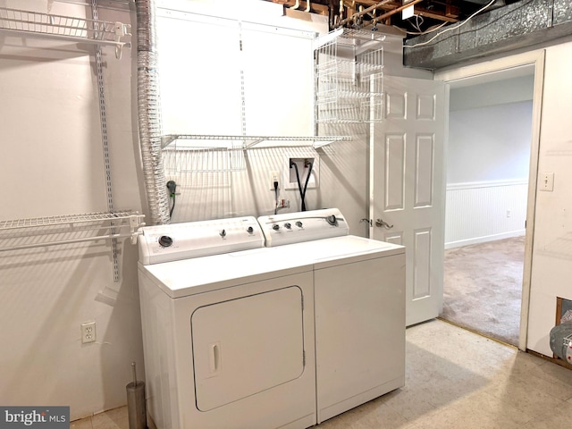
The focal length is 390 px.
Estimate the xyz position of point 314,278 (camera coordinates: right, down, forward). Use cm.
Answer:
(14, 31, 193)

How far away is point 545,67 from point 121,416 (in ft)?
10.7

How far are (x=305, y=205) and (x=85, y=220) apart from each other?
1.38m

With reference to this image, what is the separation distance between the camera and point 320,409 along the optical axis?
2.03 m

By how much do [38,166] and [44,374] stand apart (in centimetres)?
107

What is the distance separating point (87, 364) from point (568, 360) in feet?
8.49

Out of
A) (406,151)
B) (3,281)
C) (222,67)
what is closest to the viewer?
(3,281)

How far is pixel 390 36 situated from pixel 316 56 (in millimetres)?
666

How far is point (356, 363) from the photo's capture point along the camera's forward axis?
2.12 metres

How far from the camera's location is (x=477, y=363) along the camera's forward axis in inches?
103

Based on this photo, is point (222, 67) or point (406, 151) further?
point (406, 151)

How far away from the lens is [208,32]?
2305 mm

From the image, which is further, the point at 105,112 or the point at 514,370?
the point at 514,370

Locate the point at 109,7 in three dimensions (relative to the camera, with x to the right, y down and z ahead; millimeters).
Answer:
(-907, -1063, 2025)

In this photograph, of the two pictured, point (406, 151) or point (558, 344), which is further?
point (406, 151)

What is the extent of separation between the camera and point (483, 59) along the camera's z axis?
2.82m

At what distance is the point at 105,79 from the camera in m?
2.06

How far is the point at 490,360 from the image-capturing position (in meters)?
2.65

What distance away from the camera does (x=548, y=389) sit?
2318mm

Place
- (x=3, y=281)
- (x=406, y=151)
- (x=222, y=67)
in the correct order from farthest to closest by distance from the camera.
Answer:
(x=406, y=151)
(x=222, y=67)
(x=3, y=281)

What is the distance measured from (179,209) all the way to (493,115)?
5418 millimetres

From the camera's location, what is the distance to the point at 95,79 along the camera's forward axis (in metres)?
2.04

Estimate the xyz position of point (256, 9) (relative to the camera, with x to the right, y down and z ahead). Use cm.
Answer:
(-18, -127, 244)
